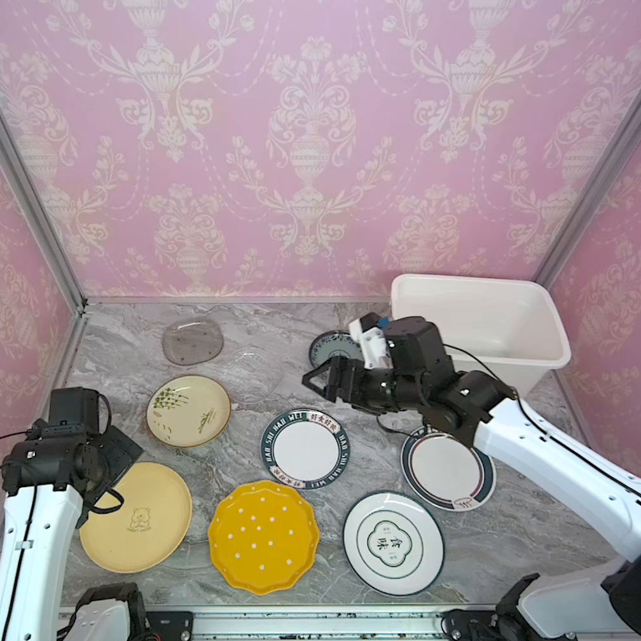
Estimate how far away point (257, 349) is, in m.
1.122
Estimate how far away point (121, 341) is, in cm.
115.6
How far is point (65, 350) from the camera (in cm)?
120.1
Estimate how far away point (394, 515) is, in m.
0.874
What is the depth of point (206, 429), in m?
0.991
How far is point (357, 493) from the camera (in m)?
0.909
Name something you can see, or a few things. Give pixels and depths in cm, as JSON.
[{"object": "smoky grey glass plate", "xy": [188, 341], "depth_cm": 115.1}]
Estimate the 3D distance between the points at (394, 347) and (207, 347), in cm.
62.7
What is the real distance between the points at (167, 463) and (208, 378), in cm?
19.9
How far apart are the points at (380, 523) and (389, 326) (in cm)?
42.6
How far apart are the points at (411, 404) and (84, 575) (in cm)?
63.5
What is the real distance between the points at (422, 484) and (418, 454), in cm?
6.8
